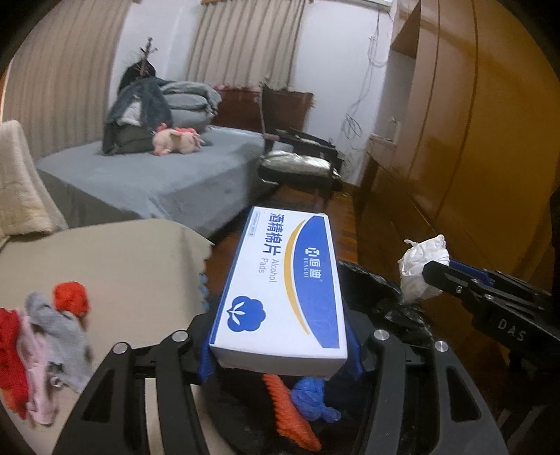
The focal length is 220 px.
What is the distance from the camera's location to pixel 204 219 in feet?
3.011

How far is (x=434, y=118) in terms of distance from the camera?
56.0 cm

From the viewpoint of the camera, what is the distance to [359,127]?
6.569 ft

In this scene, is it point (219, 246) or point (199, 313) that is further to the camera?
point (219, 246)

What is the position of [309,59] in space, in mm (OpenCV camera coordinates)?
(331, -1982, 1741)

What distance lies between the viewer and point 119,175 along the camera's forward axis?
0.682 meters

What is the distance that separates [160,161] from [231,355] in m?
1.094

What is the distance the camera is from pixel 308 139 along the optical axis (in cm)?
141.5

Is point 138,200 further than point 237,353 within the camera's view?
Yes

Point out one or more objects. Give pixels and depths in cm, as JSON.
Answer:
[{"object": "beige table", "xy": [123, 266], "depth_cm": 27.9}, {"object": "black-lined trash bin", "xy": [371, 280], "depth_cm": 34.7}, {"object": "tissue", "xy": [420, 270], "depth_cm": 14.9}]

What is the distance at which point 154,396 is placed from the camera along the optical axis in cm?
14.6

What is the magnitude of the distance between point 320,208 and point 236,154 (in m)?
0.868

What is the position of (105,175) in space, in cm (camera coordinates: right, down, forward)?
(-76.0, -27.4, 67.4)

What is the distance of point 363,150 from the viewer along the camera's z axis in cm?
209.4

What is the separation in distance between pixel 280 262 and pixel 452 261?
15.4 cm

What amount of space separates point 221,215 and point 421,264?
101.2cm

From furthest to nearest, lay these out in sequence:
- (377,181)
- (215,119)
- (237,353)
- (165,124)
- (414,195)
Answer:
(215,119)
(377,181)
(165,124)
(414,195)
(237,353)

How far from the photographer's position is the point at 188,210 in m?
0.787
